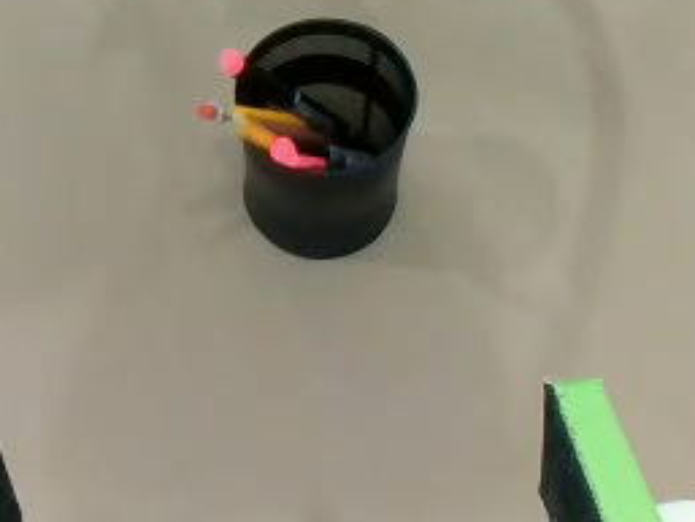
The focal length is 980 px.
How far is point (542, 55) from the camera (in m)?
0.565
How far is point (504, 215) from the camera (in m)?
0.518
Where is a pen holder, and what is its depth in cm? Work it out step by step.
Location: (331, 68)
Edges: (325, 20), (325, 258)
Apparent size = 258 − 20 = 238 px
True size ≈ 12.1 cm
Depth = focal length × true size ÷ apparent size = 980 × 12.1 ÷ 238 = 49.8 cm
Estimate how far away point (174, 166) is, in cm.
53.5
